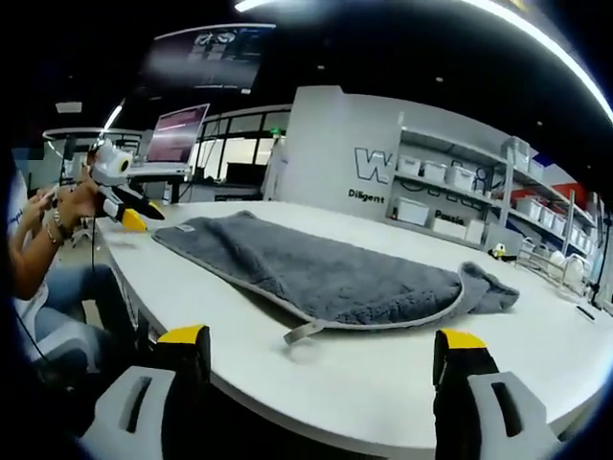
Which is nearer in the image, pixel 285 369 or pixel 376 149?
pixel 285 369

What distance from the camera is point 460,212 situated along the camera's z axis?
91.96 inches

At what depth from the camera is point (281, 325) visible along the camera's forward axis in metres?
0.166

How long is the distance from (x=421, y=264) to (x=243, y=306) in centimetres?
39.4

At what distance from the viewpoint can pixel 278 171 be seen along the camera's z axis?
2786 millimetres

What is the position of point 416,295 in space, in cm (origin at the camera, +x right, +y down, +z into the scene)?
(10.9, 6.3, 20.1)

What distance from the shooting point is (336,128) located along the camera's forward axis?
105.91 inches

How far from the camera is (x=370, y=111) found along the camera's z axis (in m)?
2.518

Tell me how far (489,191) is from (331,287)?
3170 millimetres

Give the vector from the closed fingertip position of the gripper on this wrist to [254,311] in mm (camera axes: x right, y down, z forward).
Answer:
(-71, 13, 48)

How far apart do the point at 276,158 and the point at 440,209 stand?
2.412 m

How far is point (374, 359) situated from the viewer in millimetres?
138

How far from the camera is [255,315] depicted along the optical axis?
6.73 inches

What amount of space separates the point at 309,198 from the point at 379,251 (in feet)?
8.444

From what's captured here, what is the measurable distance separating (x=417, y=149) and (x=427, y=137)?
1.599ft

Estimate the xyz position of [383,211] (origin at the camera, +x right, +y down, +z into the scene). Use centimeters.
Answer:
(92.6, -39.6, 275.4)

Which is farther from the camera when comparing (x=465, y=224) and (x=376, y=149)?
(x=376, y=149)

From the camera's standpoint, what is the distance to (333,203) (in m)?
2.935

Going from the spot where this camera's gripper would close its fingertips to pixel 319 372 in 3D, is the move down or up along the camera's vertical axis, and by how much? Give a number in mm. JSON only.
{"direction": "down", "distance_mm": 38}

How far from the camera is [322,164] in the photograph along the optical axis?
2.835m

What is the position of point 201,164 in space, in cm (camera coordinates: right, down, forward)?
(-292.2, -188.0, 423.0)

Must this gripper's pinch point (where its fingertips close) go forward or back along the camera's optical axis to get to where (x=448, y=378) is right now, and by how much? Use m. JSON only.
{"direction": "back", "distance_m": 0.069}

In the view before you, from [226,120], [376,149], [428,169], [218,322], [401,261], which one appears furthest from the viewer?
[226,120]

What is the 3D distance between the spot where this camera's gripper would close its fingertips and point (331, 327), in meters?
0.043

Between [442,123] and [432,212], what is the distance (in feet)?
4.561

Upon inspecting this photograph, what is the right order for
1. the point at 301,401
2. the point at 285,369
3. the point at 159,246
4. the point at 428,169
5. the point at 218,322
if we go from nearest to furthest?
the point at 301,401 < the point at 285,369 < the point at 218,322 < the point at 159,246 < the point at 428,169

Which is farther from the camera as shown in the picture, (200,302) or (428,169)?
(428,169)
